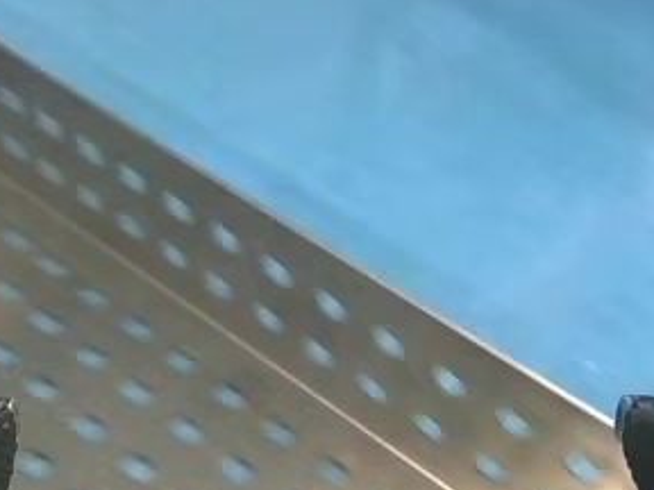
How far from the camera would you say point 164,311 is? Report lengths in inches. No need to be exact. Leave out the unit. 10
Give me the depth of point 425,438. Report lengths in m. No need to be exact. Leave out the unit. 0.24
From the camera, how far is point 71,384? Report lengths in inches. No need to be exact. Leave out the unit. 9
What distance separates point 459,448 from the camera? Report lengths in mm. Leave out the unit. 235
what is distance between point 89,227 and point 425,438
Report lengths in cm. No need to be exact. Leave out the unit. 12
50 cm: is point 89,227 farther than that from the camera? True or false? False
